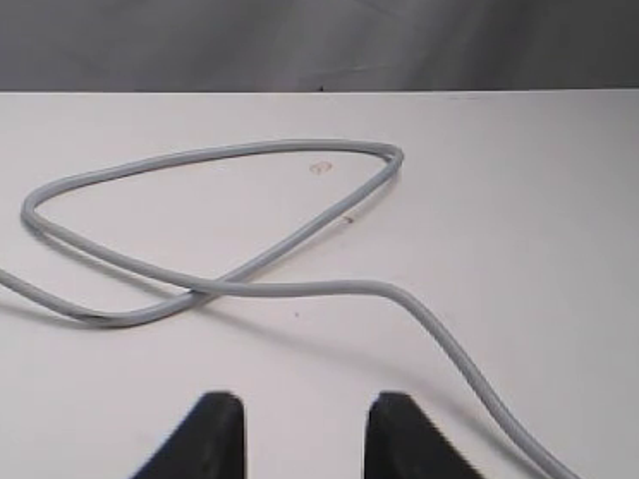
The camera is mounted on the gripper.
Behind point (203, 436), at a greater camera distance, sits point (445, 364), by 30.3 cm.
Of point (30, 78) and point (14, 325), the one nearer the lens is point (14, 325).
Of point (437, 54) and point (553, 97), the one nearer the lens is point (553, 97).
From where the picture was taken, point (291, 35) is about 91.5 cm away.
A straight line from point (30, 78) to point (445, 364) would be 67.1 cm long.
